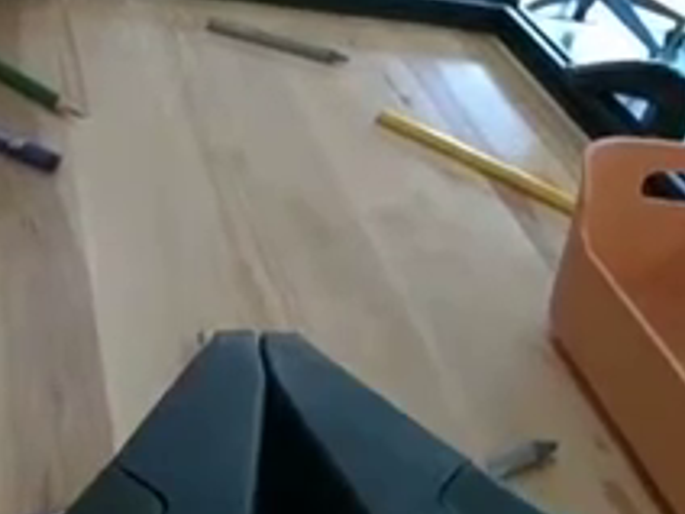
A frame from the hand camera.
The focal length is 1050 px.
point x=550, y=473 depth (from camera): 399 millimeters
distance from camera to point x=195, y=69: 582 millimeters
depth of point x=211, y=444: 78 millimeters
